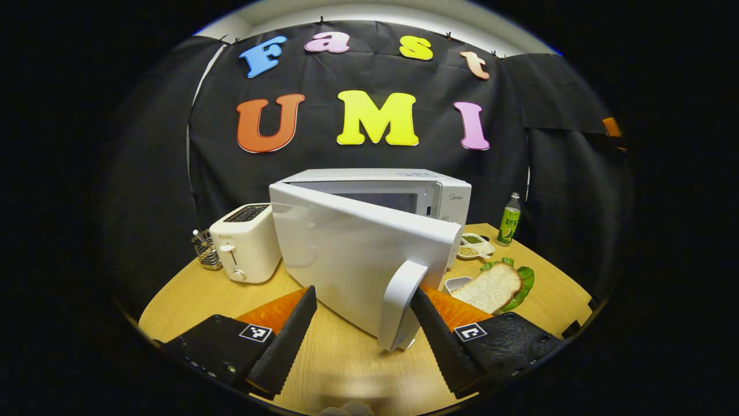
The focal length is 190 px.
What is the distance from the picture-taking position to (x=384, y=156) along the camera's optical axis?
0.706 meters

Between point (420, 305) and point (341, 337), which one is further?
point (341, 337)

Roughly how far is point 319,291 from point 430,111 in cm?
84.2

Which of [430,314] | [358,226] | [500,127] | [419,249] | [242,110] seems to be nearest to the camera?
[430,314]

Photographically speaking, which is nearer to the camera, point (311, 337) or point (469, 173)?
point (311, 337)

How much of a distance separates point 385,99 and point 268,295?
0.847 m

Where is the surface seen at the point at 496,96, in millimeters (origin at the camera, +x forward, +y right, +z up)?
(617, 679, 687)

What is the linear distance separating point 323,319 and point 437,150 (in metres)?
0.781

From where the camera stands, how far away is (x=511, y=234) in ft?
1.540

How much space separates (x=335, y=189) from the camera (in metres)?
0.324

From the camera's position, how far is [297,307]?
0.102 m

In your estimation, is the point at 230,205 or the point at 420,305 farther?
the point at 230,205

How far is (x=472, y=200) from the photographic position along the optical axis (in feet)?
2.543

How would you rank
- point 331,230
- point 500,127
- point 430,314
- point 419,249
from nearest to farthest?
point 430,314 < point 419,249 < point 331,230 < point 500,127

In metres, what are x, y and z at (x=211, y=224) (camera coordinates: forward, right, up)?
(0.602, -0.704, -0.071)

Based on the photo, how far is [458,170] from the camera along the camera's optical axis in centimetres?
75.0

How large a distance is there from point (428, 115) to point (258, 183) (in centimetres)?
77.8

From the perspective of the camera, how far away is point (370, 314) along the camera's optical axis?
0.201 meters

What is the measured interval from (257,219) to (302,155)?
394mm

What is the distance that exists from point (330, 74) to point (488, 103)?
0.779 metres

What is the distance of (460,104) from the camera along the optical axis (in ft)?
2.159

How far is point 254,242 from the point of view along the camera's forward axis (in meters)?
0.314

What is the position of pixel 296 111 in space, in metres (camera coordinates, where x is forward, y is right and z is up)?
(0.589, -0.285, 0.443)
